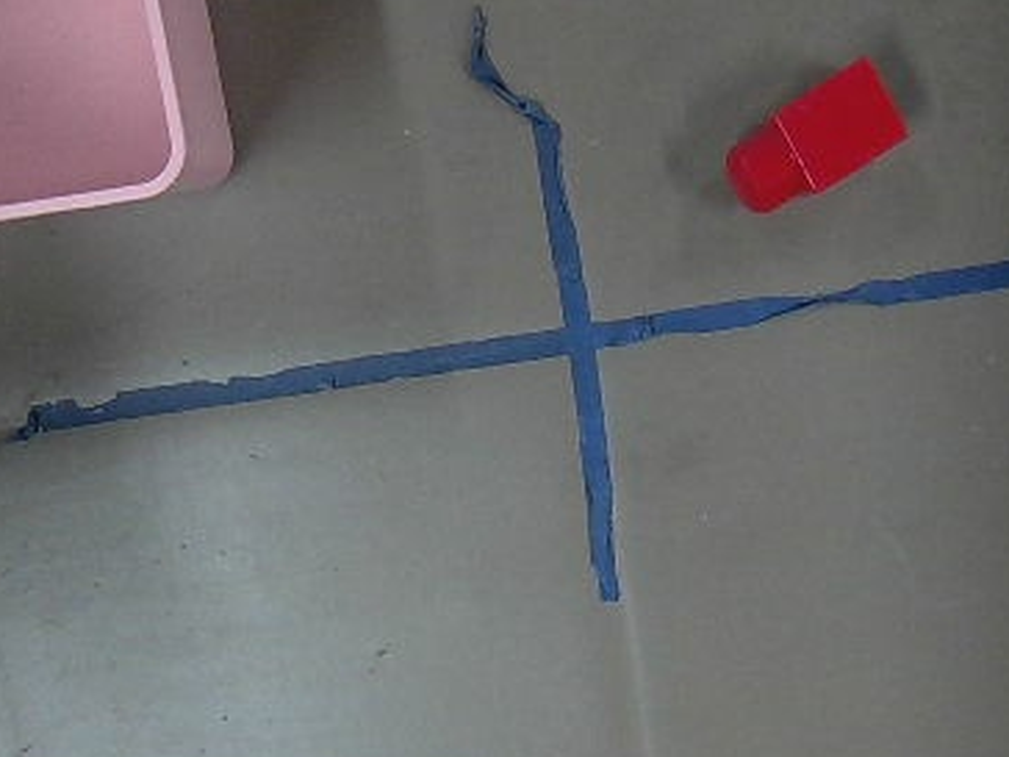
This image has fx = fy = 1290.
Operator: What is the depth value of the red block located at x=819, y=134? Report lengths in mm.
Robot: The red block located at x=819, y=134 sits about 436 mm away.
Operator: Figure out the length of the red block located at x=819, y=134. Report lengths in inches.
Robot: Roughly 2.4 in at its longest.
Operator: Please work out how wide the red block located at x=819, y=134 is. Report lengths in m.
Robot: Maybe 0.032 m.
